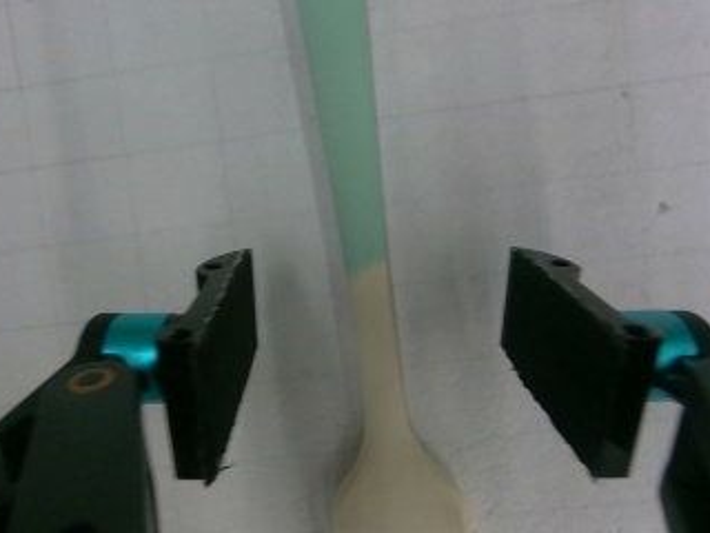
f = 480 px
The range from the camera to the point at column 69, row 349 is 4.6 in.
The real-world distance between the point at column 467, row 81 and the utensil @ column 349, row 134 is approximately 1.2 in.
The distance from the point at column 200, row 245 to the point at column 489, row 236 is 2.7 in.
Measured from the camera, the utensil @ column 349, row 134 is 4.5 in away.
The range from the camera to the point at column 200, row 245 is 4.5 in.
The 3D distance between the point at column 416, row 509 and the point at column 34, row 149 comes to 5.1 in.
